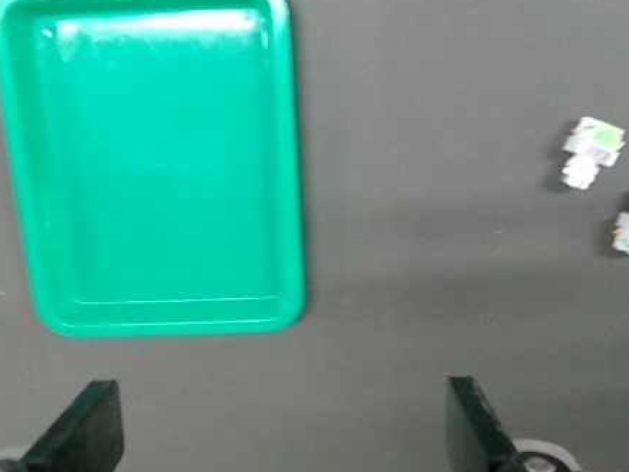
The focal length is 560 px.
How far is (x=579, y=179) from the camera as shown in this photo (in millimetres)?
508

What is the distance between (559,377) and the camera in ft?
1.952

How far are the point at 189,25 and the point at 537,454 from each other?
482 mm

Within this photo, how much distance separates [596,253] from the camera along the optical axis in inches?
21.85

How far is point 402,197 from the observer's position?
54.4 cm

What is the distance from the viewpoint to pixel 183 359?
0.600m

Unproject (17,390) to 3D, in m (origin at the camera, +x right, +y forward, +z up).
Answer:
(-0.323, 0.617, -0.168)

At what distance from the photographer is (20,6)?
483mm

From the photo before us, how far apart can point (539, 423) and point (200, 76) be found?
1.659 ft

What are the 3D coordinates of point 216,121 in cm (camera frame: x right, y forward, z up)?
(-9.3, 52.6, 10.9)

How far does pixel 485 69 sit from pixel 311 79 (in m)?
0.162

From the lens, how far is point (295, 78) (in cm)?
51.4

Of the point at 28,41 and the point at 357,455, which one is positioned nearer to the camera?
the point at 28,41

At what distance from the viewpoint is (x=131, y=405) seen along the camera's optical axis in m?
0.618

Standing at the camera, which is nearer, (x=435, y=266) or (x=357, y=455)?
(x=435, y=266)

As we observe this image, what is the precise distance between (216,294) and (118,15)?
0.283 meters

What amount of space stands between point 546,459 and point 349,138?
439 mm

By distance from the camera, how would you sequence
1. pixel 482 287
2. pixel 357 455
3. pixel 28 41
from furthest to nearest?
pixel 357 455 > pixel 482 287 > pixel 28 41

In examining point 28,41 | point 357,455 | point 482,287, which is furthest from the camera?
point 357,455

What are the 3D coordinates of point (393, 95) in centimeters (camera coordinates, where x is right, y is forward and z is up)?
(7.4, 51.6, 13.2)

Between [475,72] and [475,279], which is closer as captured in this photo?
[475,72]

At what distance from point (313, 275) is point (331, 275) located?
19mm

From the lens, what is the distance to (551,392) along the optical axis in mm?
600
